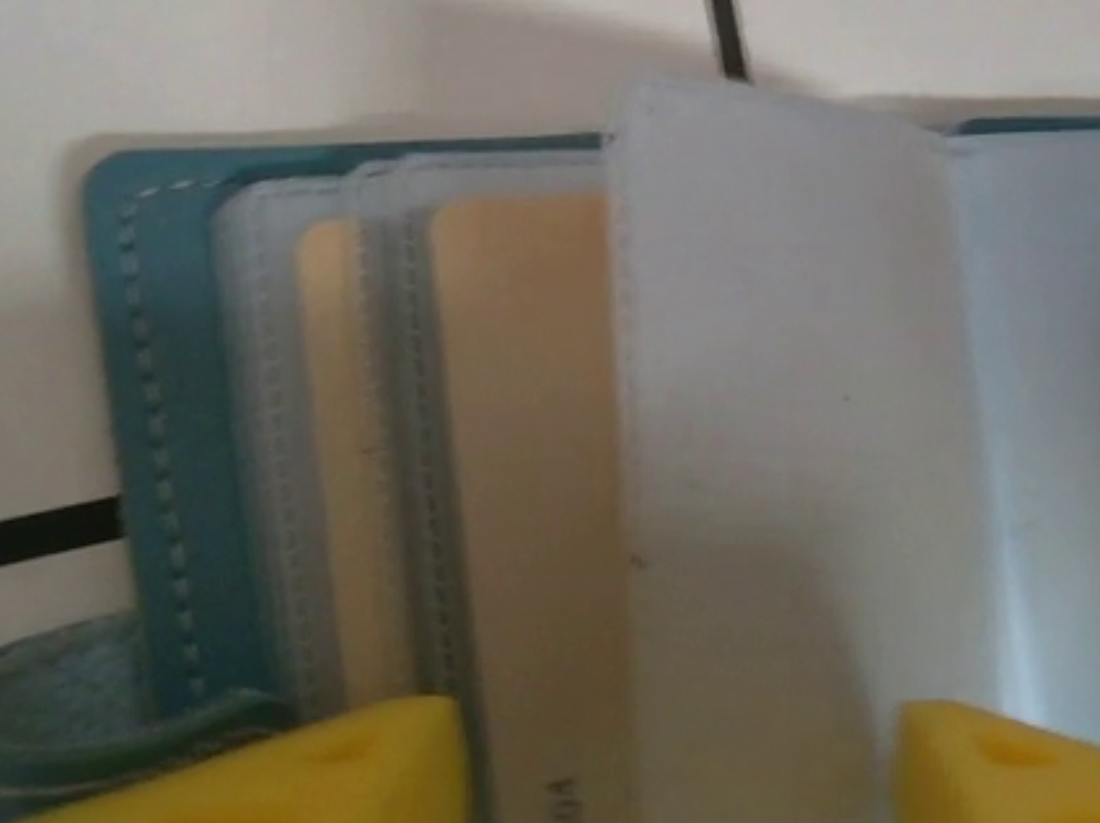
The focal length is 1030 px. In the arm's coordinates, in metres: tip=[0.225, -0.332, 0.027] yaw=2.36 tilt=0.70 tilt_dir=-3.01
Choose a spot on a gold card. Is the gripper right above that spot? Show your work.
Gold card: at (526, 498)
Where the gripper would land: (674, 745)
Gap right in the picture ≈ -0.013 m
Gap up in the picture ≈ 0.023 m
Picture right, in the arm's axes = (cos(yaw), sin(yaw)) = (cos(2.36), sin(2.36)) = (-0.710, 0.704)
Picture up, in the arm's axes = (-sin(yaw), cos(yaw)) = (-0.704, -0.710)
Move = gap right × picture right + gap up × picture up = -0.013 × (-0.710, 0.704) + 0.023 × (-0.704, -0.710) = (-0.007, -0.025) m
New position = tip + move = (0.225, -0.332) + (-0.007, -0.025) = (0.218, -0.357) m
Length of the move = √((-0.007)² + (-0.025)²) = 0.026 m
Lined up (within 0.02 m)? 0.026 ≥ 0.02, so no
